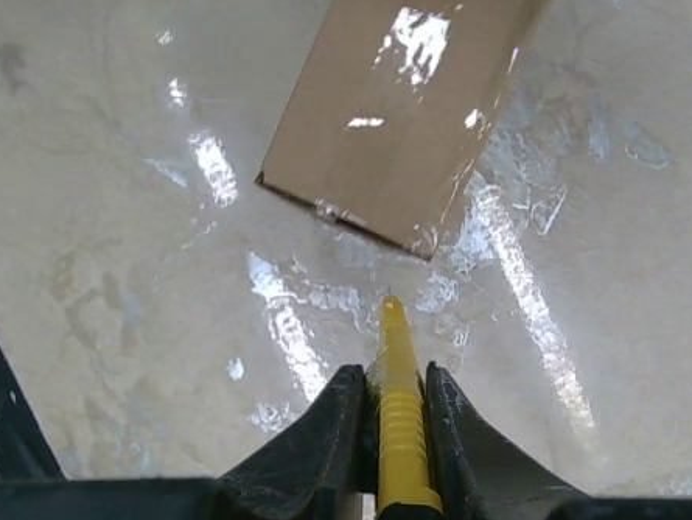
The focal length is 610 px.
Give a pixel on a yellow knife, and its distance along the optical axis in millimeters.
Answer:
(397,421), 110 millimeters

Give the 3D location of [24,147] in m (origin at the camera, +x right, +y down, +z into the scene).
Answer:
(-0.157, -0.055, 0.318)

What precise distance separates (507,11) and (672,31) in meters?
0.14

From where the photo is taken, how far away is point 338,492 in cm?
7.4

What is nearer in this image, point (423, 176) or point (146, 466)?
point (423, 176)

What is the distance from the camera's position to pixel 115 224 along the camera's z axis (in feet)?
1.02

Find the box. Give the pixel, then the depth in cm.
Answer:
[420,94], 18.7 cm

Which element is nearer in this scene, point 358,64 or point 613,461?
point 358,64

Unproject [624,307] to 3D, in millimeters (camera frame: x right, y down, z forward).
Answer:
(131, 22, 277)

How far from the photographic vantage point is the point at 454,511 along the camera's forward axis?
0.202ft

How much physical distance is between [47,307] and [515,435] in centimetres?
24.1

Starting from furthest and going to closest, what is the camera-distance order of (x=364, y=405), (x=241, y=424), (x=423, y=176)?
1. (x=241, y=424)
2. (x=423, y=176)
3. (x=364, y=405)

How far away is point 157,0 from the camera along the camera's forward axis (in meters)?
0.31

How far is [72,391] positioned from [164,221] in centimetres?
9.9

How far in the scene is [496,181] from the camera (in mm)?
285

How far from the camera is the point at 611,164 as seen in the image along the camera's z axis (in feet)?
0.91

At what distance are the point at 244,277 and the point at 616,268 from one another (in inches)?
6.99

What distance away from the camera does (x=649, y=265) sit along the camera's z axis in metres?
0.28

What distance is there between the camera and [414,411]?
11.4 centimetres
